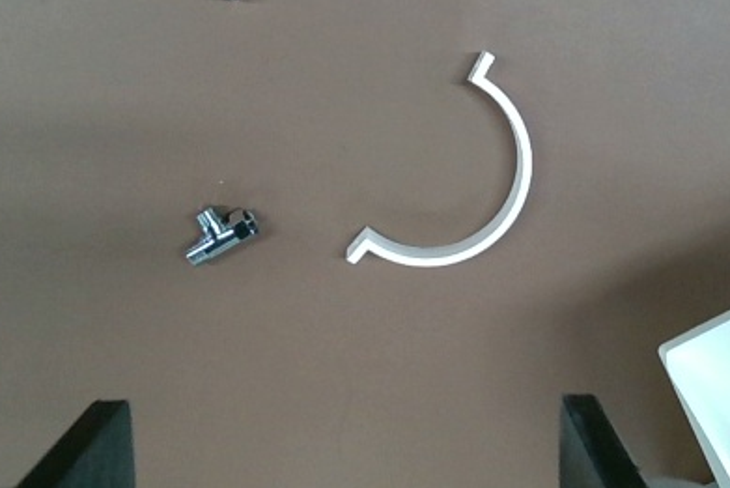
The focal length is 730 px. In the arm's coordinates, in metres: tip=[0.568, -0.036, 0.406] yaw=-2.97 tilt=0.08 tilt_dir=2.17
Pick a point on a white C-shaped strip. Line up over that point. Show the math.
White C-shaped strip: pixel (421, 257)
Going straight down, the gripper lands at: (366, 136)
Error right in the picture ≈ 0.041 m
Error up in the picture ≈ -0.095 m
Picture right, in the arm's axes = (cos(yaw), sin(yaw)) = (cos(-2.97), sin(-2.97)) = (-0.985, -0.171)
Picture up, in the arm's axes = (-sin(yaw), cos(yaw)) = (0.171, -0.985)
Move = error right × picture right + error up × picture up = 0.041 × (-0.985, -0.171) + (-0.095) × (0.171, -0.985) = (-0.057, 0.087) m
New position = tip + move = (0.568, -0.036) + (-0.057, 0.087) = (0.511, 0.051) m
Distance to move = √((-0.057)² + 0.087²) = 0.104 m
Lined up before moving (within 0.02 m)? 0.104 ≥ 0.02, so no
